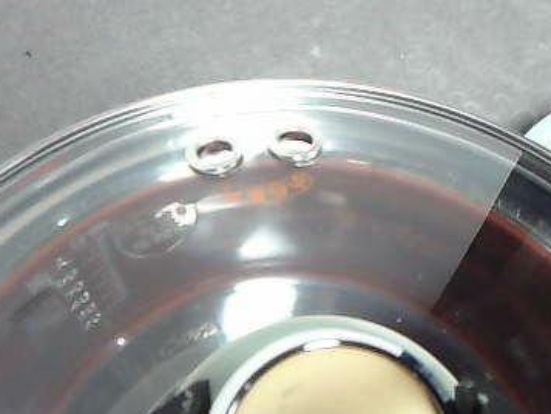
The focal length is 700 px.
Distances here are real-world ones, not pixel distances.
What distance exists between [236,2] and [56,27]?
10.4 centimetres

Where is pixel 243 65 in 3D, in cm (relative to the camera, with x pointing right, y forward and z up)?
(-1.8, 41.0, 8.0)

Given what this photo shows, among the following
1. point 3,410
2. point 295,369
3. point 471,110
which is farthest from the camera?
point 471,110

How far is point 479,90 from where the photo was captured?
1.325ft

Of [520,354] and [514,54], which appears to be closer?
[520,354]

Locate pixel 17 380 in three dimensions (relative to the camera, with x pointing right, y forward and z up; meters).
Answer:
(-0.075, 0.211, -0.051)

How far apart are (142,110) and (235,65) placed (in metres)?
0.204

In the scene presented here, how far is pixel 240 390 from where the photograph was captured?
0.118m

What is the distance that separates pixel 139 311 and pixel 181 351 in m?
0.019

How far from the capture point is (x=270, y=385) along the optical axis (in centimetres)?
11.7

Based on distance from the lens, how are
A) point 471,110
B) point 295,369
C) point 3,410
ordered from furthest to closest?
point 471,110, point 3,410, point 295,369

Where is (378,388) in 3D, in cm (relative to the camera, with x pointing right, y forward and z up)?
(1.8, 11.6, -3.1)

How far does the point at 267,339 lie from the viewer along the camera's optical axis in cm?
13.1

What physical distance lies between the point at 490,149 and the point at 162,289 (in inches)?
4.37

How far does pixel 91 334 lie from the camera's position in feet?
0.727

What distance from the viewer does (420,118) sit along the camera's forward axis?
0.701 ft

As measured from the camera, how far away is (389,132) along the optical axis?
0.213 meters

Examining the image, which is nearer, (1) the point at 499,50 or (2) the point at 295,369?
(2) the point at 295,369

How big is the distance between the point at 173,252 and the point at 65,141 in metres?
0.045

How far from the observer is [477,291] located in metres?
0.216

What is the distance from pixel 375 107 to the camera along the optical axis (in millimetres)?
214

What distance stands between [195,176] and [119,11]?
0.246m
